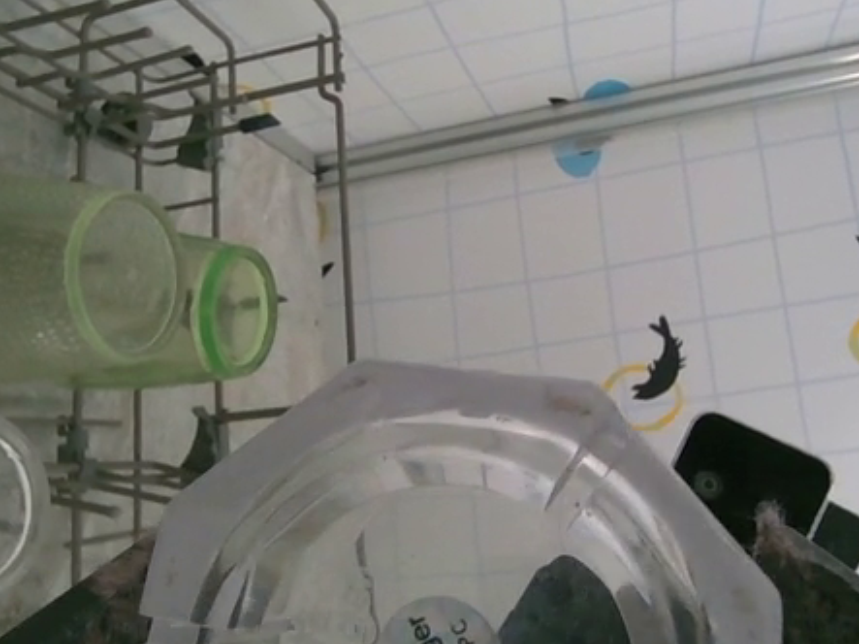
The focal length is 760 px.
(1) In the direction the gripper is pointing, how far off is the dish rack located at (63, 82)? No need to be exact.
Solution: 367 mm
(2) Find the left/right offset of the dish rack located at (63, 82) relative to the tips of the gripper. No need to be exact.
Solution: left 225 mm
